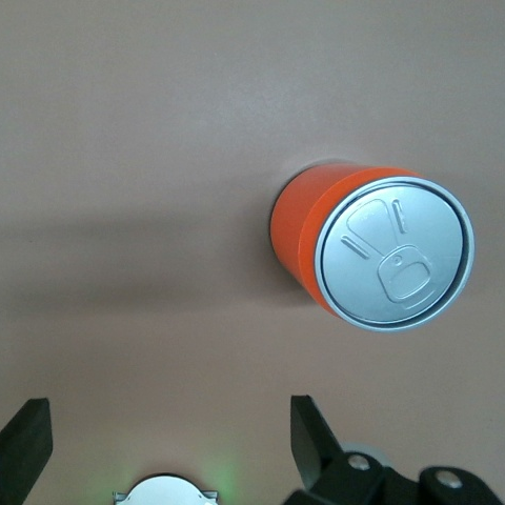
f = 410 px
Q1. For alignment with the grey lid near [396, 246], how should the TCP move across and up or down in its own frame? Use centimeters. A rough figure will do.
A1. It's 22cm to the right and 4cm up.

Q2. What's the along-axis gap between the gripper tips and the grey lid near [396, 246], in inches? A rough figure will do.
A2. The grey lid near [396, 246]: 10in.

